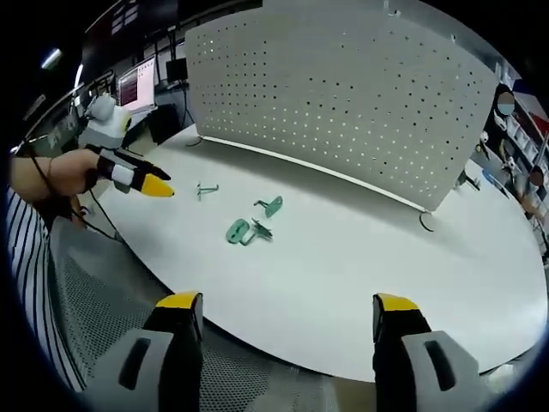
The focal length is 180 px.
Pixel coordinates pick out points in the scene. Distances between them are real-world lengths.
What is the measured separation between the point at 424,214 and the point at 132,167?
56.5 centimetres

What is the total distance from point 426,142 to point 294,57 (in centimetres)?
29.3

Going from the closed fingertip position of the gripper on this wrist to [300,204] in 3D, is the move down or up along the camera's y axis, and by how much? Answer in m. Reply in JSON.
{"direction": "up", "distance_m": 0.067}

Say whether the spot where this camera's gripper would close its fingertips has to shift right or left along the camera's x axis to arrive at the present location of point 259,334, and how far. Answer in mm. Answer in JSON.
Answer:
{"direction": "left", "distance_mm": 44}

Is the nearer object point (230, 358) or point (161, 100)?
point (230, 358)

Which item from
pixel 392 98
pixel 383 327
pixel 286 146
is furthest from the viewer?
pixel 286 146

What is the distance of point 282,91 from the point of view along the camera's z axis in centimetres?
31.4

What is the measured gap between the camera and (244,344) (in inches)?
7.18

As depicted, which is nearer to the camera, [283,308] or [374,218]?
[283,308]

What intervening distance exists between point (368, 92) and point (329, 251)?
283 millimetres

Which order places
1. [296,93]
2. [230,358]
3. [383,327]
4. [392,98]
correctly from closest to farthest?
[383,327] < [230,358] < [392,98] < [296,93]

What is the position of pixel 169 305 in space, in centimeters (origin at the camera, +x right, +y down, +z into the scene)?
(-6.4, 5.3, 7.5)

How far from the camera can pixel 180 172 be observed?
0.40 meters

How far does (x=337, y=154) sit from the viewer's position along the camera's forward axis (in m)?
0.36

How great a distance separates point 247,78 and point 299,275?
408 millimetres

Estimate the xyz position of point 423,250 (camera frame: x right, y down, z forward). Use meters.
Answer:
(0.269, 0.077, 0.272)

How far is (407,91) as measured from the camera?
204 millimetres

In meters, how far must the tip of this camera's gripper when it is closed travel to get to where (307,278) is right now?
0.12

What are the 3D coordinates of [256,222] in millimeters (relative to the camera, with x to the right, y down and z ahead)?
(-45, 19, 288)

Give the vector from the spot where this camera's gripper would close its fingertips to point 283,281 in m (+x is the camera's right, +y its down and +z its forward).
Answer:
(-0.014, 0.043, 0.113)

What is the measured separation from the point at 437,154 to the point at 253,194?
0.38 metres

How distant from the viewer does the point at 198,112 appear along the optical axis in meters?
0.45

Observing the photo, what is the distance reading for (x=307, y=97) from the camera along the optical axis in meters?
0.30

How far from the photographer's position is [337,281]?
0.24 meters

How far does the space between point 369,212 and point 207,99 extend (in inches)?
19.65

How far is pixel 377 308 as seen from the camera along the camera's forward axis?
8.6 centimetres

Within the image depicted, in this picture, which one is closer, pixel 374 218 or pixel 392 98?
pixel 392 98
